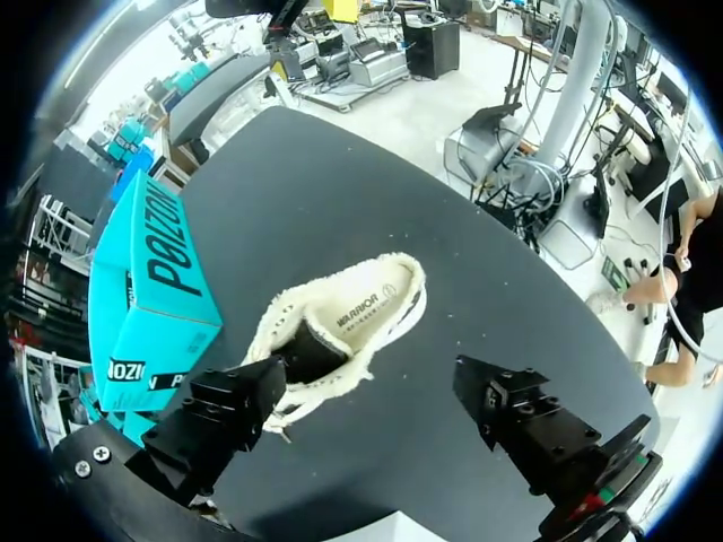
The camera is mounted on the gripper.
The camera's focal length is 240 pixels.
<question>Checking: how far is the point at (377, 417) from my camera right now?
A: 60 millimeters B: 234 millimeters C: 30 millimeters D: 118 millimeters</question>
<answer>B</answer>
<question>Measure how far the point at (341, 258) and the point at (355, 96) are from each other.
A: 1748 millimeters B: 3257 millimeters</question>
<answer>A</answer>
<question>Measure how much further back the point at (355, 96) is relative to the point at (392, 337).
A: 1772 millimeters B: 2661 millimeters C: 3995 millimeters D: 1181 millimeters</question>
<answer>D</answer>
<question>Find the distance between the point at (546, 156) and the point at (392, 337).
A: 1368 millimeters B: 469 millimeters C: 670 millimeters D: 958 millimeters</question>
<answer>D</answer>
